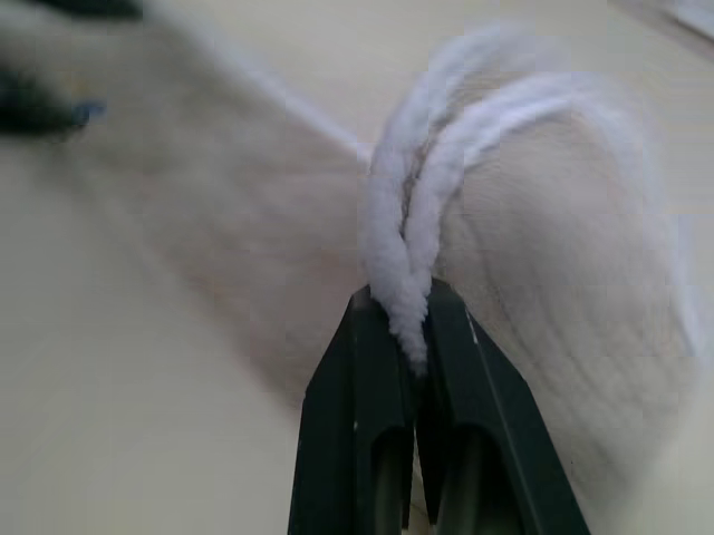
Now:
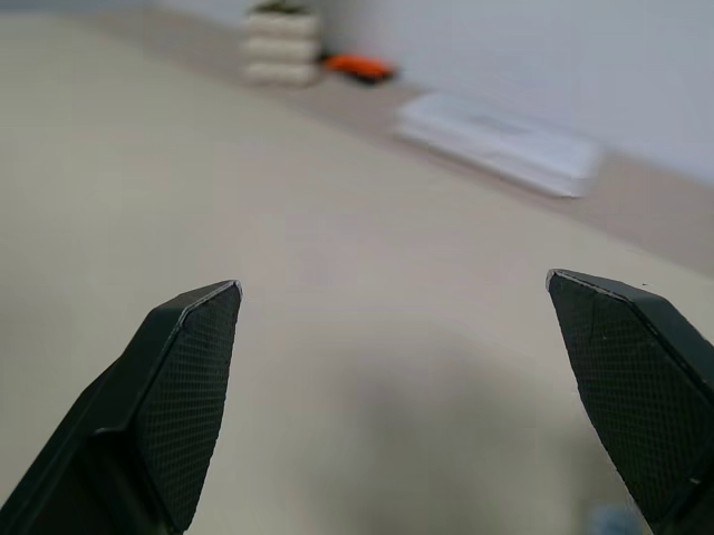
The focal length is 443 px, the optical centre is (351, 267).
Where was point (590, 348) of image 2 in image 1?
on the gripper
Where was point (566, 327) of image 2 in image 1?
on the gripper
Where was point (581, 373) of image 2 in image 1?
on the gripper
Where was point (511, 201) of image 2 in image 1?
out of view
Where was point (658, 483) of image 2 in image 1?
on the gripper
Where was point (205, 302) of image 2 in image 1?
on the gripper
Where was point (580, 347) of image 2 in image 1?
on the gripper
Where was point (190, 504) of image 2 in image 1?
on the gripper
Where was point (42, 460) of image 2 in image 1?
on the gripper
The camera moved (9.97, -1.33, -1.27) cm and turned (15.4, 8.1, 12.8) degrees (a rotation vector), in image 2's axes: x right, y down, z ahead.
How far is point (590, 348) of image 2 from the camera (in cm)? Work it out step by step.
Match in image 1: it moves with the camera, so can't triangulate
Depth ≈ 8.3 cm
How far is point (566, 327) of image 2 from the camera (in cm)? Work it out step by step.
Match in image 1: it moves with the camera, so can't triangulate
Depth ≈ 9.4 cm
